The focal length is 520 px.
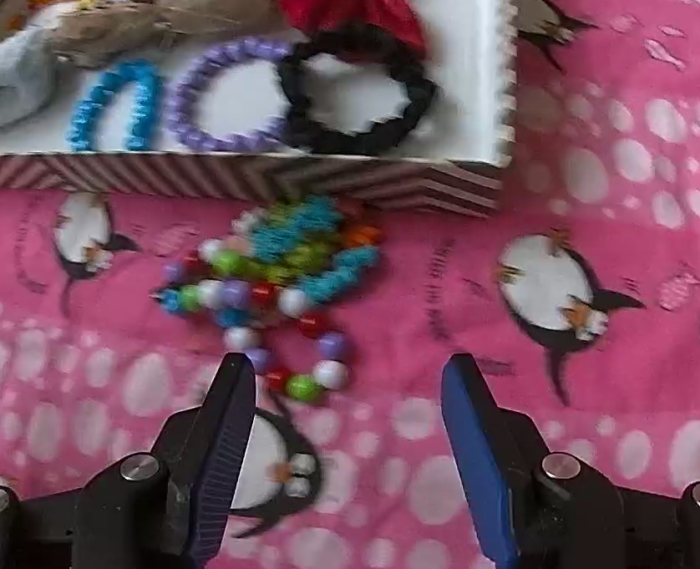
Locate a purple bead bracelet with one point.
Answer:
(221, 99)

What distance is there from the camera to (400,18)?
0.661ft

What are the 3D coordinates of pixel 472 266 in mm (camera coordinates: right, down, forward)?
(42, -6, 175)

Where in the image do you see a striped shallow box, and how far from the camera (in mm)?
(202, 180), 181 mm

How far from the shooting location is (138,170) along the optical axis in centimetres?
17.9

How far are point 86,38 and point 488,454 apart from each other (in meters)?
0.254

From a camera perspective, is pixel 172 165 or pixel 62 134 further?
pixel 62 134

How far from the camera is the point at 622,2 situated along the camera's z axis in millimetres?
208

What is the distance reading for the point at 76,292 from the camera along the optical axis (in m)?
0.196

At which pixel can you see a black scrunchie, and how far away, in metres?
(359, 99), 0.204 metres

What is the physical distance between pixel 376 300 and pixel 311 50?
0.105 metres

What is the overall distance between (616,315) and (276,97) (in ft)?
0.533

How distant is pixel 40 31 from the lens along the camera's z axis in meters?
0.222

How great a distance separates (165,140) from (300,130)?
0.228 feet

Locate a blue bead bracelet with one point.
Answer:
[114,104]

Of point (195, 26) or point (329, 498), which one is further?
point (195, 26)

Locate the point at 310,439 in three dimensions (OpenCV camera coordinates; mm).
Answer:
(-13, 51, 164)

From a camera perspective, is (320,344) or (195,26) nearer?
(320,344)

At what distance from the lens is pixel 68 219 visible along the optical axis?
21.0cm

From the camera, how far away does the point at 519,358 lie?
0.162m

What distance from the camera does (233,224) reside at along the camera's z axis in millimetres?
194
